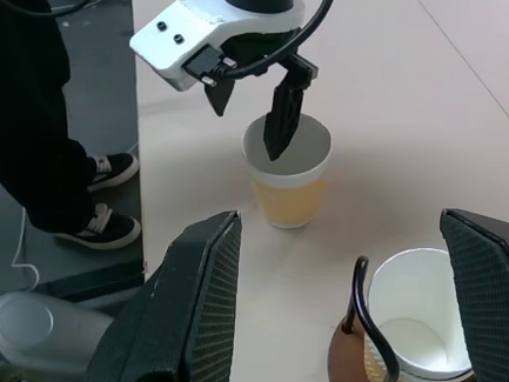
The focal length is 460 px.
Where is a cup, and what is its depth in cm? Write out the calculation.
Position in the image: (289, 183)
Edges: (248, 171), (323, 171)
Apparent size = 323 - 248 = 75 px
True size ~ 5.7 cm
Depth = focal length * true size / apparent size = 460 * 5.7 / 75 = 35.0 cm
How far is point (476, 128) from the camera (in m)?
0.480
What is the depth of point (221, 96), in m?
0.339
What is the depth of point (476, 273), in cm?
8.4
